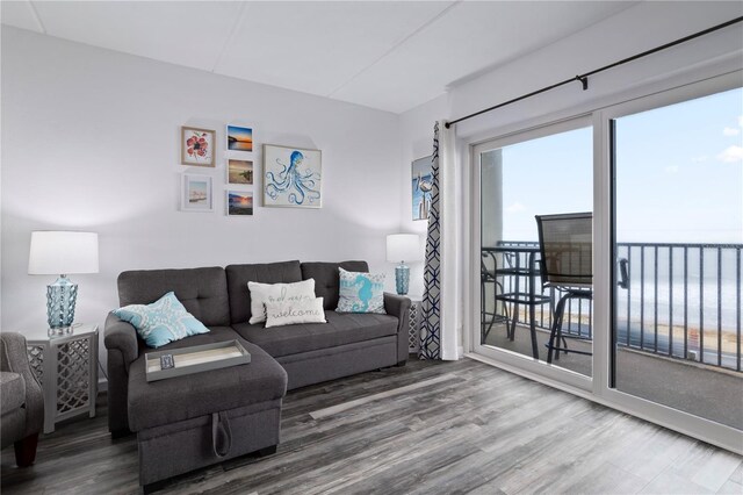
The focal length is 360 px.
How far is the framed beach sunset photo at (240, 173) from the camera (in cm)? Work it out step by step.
Edge pixels: (227, 172), (253, 172)
Actual span ≈ 24.0 cm
Span in pixels = 253 − 227 = 26 px
Depth = focal length × actual span ÷ span in pixels = 360 × 24.0 ÷ 26 = 332.3 cm
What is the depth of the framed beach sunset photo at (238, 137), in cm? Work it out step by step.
Edge pixels: (239, 126), (239, 151)
Actual span ≈ 22.9 cm
Span in pixels = 151 − 126 = 25 px
Depth = focal length × actual span ÷ span in pixels = 360 × 22.9 ÷ 25 = 329.8 cm
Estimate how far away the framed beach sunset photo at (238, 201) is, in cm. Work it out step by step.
Edge pixels: (226, 203), (253, 203)
Actual span ≈ 24.2 cm
Span in pixels = 253 − 226 = 27 px
Depth = focal length × actual span ÷ span in pixels = 360 × 24.2 ÷ 27 = 322.7 cm
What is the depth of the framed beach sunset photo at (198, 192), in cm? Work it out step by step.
Edge pixels: (196, 174), (196, 210)
Actual span ≈ 30.9 cm
Span in pixels = 210 − 174 = 36 px
Depth = focal length × actual span ÷ span in pixels = 360 × 30.9 ÷ 36 = 309.0 cm
